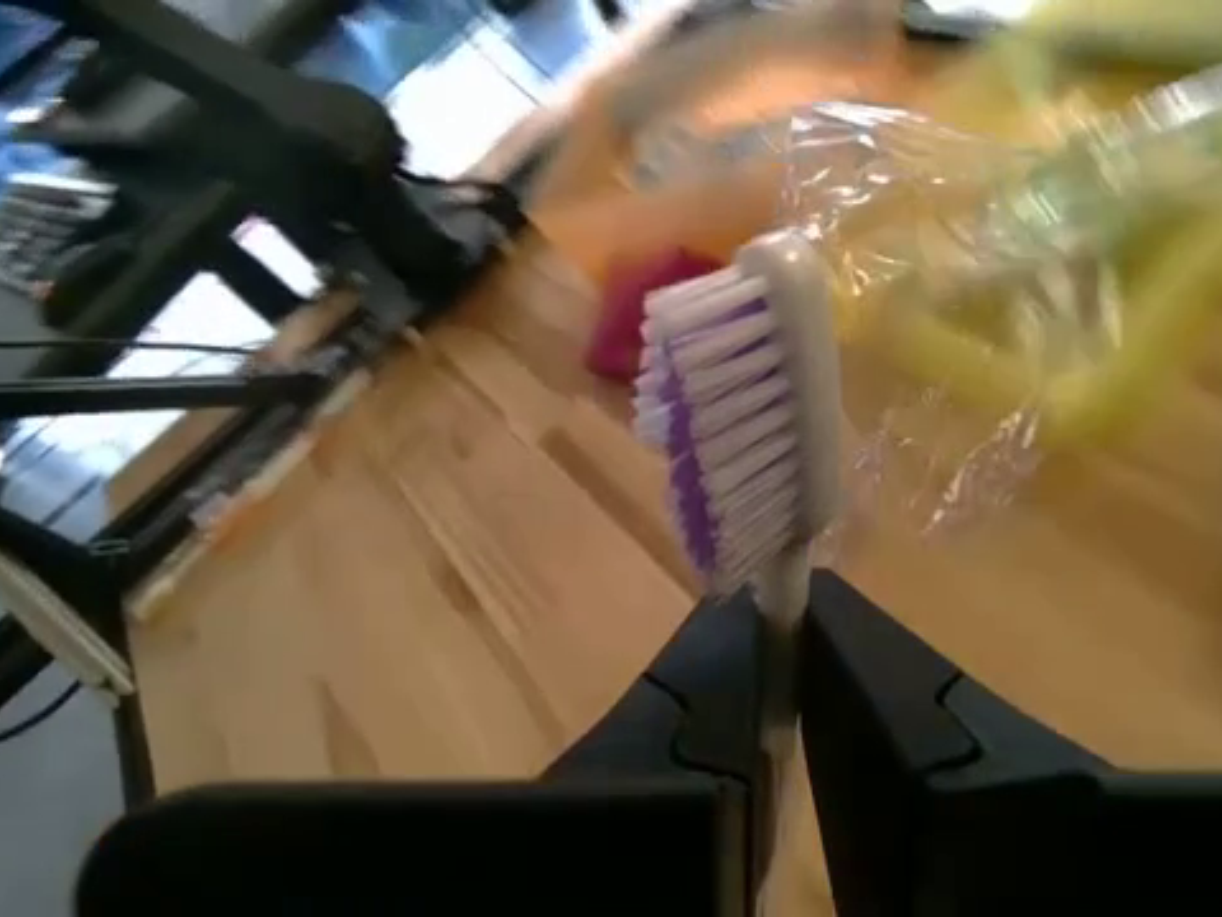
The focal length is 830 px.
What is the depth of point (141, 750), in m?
0.53
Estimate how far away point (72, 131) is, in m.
1.02
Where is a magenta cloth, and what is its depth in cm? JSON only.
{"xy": [635, 278], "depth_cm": 54.7}
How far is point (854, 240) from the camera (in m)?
0.47
